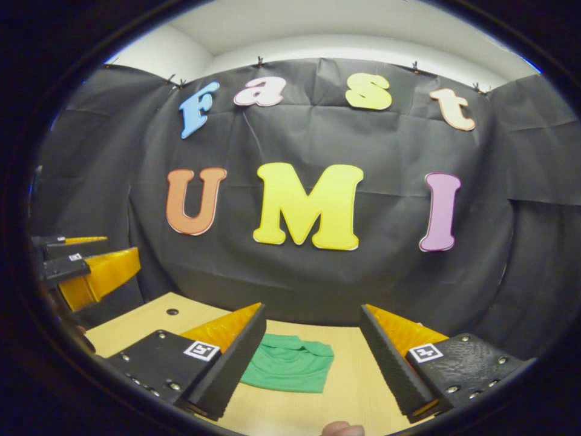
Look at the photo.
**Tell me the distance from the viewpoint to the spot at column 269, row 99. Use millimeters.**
669mm

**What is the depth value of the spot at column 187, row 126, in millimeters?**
715mm

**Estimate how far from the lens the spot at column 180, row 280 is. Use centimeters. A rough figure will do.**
70cm

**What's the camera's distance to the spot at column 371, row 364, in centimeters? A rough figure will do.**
36cm

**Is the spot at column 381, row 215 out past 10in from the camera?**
yep

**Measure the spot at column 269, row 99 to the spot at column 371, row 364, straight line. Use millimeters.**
1124mm

